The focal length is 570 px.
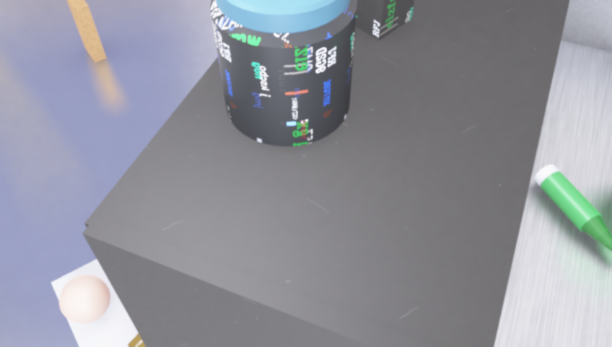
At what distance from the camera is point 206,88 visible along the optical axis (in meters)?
0.401

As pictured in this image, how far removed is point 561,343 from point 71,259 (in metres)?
1.575

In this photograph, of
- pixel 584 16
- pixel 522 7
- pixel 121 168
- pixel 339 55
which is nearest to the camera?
pixel 339 55

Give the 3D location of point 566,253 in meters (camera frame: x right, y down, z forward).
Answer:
(0.192, 0.059, 0.419)

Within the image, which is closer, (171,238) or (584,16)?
(171,238)

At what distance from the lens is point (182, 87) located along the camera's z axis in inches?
84.99

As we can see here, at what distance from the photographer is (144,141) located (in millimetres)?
1985

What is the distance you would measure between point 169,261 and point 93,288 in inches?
20.33

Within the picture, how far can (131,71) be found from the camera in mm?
2221

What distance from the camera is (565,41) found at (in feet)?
1.888

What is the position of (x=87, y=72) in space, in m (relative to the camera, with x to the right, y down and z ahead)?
(-0.851, -0.392, 2.217)

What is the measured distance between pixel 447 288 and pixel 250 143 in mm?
152

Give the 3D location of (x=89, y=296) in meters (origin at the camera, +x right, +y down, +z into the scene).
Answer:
(-0.290, 0.164, 0.763)

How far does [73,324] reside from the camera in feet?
2.632

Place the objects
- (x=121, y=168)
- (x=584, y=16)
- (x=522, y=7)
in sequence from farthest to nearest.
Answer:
(x=121, y=168)
(x=584, y=16)
(x=522, y=7)

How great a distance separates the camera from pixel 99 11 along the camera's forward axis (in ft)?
8.104

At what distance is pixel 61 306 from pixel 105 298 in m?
0.056

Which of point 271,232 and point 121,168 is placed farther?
point 121,168

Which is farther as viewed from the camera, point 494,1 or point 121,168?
point 121,168

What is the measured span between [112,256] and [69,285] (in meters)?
0.495

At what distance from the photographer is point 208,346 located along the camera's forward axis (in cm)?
38.5

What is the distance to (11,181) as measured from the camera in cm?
187.6

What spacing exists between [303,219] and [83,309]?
1.785ft
